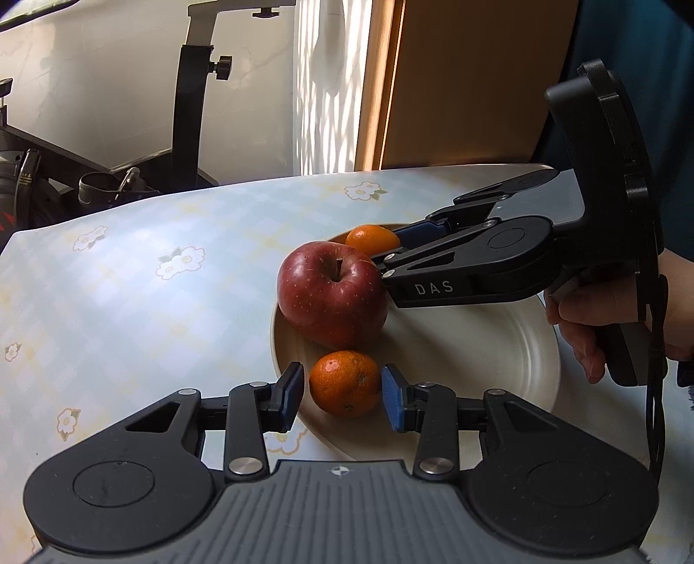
The spot at 572,288 from the spot at 359,322, distance (cm)? Roughly is fine. Reply in plain English.
Answer:
~12 cm
The spot at 312,120 from the spot at 120,208, distance (cm)? Roughly is fine. Reply in plain English.
Answer:
~51 cm
The spot at 579,305 from the spot at 167,354, distance (cm)? Roughly is fine. Reply in plain English.
Answer:
~25 cm
what depth is the spot at 167,354 at
Use cm. Roughly is fine. Reply in plain English.
Answer:
Close to 20 cm.
camera to the spot at 528,233 distance pls
Use cm. Roughly is fine. Reply in plain English.
Answer:
It's 12 cm away.
Looking at this photo, would you say the spot at 312,120 is nearer to the camera than the spot at 359,322? Answer yes or no.
Answer:
no
What's nearer the camera in this picture, the spot at 120,208 or the spot at 579,305? Reply in plain English.
Answer:
The spot at 579,305 is closer to the camera.
Guess how far the spot at 572,288 is from the lens. Use cm. Roughly is fine. Reply in plain English.
Answer:
About 14 cm from the camera.
